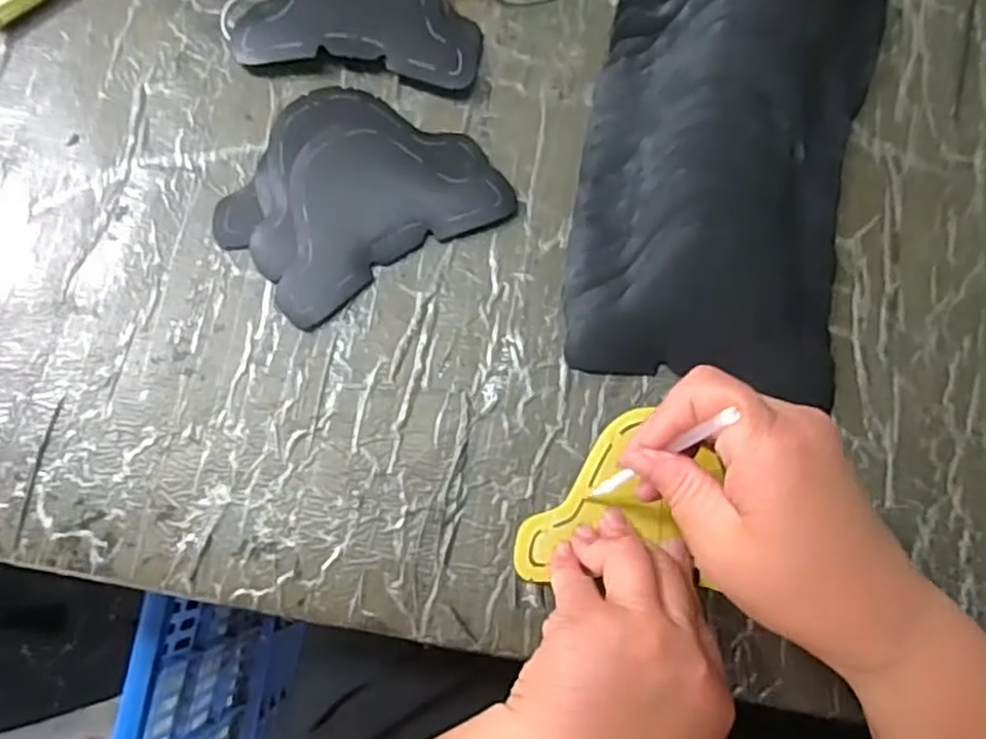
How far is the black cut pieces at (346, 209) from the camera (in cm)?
39.0
